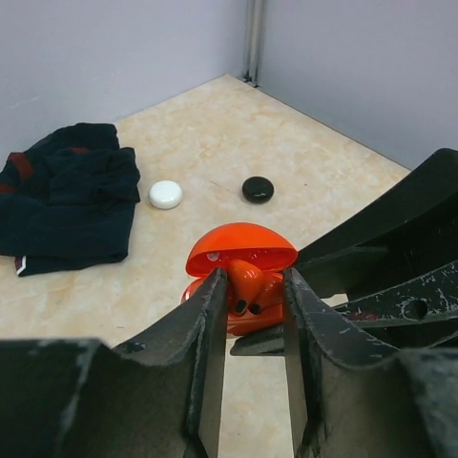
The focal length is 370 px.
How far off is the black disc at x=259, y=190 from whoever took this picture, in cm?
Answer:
56.3
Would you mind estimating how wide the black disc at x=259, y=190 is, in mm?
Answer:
46
